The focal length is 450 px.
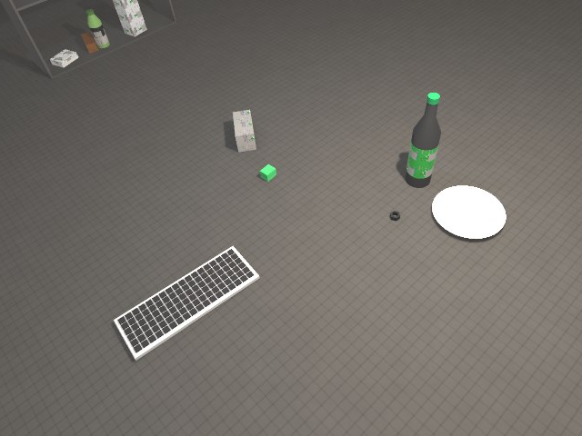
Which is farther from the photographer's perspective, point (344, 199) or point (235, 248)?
point (344, 199)

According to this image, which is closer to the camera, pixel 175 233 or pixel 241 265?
pixel 241 265

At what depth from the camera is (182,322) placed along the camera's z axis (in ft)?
3.648

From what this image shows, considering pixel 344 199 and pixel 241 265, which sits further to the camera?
pixel 344 199

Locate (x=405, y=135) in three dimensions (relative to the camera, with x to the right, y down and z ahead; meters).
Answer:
(0.384, -0.277, 1.524)

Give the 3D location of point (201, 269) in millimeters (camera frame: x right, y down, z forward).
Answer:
(-239, 138, 1210)

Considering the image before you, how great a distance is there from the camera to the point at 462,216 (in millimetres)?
1276

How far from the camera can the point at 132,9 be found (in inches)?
79.91

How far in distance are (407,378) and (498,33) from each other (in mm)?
1575

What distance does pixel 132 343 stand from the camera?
108.4 centimetres

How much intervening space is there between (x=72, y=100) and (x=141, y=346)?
1.185 metres

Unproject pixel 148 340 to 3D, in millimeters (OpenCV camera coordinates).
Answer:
(-343, 295, 1090)

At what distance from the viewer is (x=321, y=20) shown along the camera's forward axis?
2088mm

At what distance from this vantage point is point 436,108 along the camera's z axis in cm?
117.5

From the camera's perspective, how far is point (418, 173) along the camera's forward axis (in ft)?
4.336

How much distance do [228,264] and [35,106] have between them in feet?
3.870

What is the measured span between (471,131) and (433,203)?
0.381m

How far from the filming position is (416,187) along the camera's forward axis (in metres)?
1.364

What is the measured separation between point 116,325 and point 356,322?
1.935ft

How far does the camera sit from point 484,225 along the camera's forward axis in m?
1.249

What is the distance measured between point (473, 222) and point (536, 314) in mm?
298
